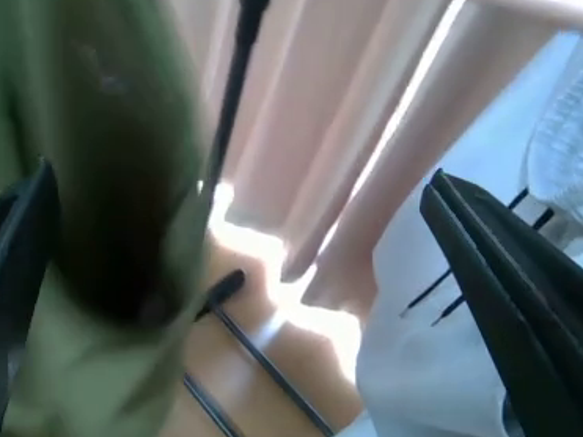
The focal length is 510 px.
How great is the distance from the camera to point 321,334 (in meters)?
1.154

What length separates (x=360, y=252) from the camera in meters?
1.015

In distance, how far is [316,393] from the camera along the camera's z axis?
108.1 cm

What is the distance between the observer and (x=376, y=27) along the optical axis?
2.340 feet

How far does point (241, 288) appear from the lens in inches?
45.91

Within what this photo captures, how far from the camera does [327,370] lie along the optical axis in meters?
1.114

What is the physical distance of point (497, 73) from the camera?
673mm

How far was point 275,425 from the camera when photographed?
3.370 ft

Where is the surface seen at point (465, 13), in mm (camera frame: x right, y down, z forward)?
(206, -247, 647)

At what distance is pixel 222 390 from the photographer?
1.036m
